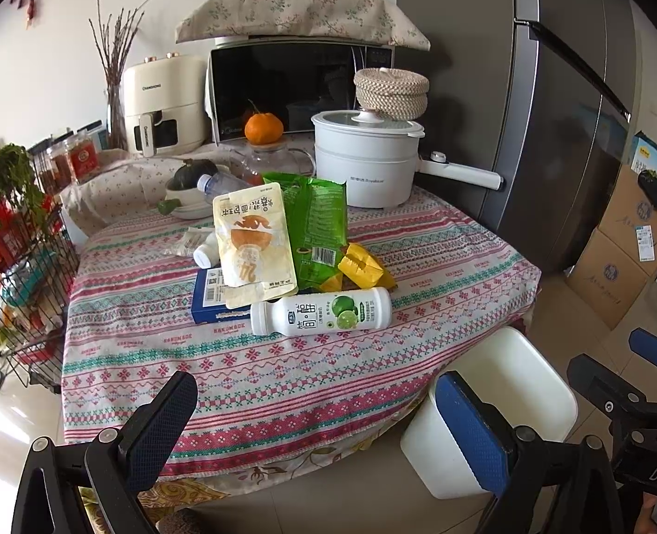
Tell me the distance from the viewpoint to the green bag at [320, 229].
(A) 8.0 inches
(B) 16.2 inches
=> B
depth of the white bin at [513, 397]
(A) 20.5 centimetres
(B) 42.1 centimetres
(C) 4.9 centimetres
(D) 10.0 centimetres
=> B
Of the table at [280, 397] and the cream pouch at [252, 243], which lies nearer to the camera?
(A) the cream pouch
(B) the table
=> B
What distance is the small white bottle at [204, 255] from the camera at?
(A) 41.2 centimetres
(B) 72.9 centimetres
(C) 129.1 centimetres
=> A
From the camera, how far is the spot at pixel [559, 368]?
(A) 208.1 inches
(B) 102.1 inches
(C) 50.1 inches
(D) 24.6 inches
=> D
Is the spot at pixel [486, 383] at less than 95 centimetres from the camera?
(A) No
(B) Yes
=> B
